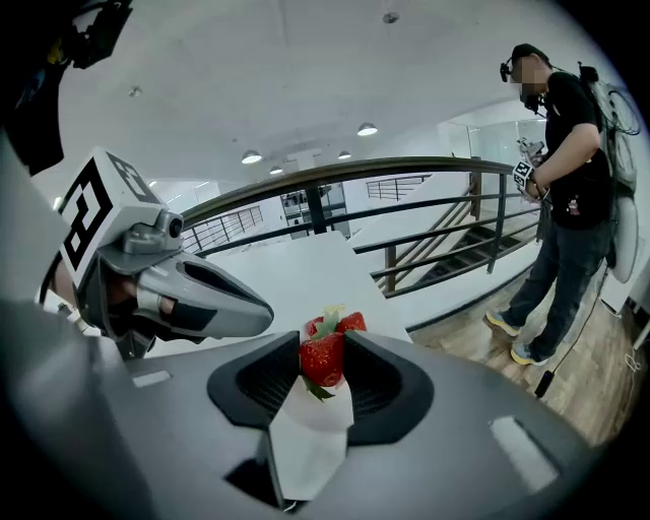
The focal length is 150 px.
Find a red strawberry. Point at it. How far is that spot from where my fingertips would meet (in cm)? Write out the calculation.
Where the fingertips would meet: pixel (316, 329), depth ≈ 10.7 cm
Red strawberry: pixel (352, 322), depth ≈ 16.1 cm
Forward = object depth − fingertip depth = 16.1 − 10.7 = 5.4 cm
Right of the fingertips ≈ 3.7 cm
Down from the fingertips ≈ 1.8 cm
Straight-line distance = √(forward² + right² + down²) = √(5.4² + 3.7² + 1.8²) = 6.8 cm
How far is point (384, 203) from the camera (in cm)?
608.0
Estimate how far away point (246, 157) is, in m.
3.20
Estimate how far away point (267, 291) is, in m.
0.31
